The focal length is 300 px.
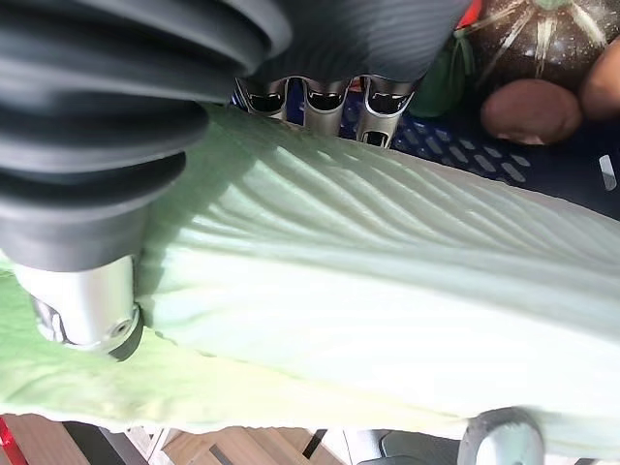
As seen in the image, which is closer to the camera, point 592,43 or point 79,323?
point 79,323

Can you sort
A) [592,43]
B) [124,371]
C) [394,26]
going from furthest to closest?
[592,43]
[124,371]
[394,26]

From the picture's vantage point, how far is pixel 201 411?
0.314 ft

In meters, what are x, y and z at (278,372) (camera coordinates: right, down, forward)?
(-0.005, 0.039, 0.095)

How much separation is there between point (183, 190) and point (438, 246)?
7.4 centimetres

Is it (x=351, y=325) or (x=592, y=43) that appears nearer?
(x=351, y=325)

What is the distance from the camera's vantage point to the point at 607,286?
8.6cm

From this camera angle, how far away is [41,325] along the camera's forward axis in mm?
76

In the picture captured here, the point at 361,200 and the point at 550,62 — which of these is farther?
the point at 550,62

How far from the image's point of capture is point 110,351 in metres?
0.083

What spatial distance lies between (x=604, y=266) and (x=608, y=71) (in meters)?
0.344

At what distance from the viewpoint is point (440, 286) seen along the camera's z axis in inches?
3.27

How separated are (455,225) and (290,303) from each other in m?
0.054

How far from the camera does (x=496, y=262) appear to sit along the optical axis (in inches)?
3.46

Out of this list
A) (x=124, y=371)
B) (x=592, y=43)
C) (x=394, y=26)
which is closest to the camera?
(x=394, y=26)

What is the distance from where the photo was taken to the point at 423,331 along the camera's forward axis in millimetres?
86

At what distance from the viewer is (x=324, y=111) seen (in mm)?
130

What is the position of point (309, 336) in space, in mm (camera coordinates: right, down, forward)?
(4, 26, 88)

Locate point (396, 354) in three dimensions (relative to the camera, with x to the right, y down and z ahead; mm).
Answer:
(29, 31, 88)

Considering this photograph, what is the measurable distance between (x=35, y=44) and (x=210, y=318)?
0.069 meters

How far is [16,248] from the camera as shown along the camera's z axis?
57 mm

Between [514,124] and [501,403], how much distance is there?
13.91 inches

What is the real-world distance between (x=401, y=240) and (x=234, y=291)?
0.049m
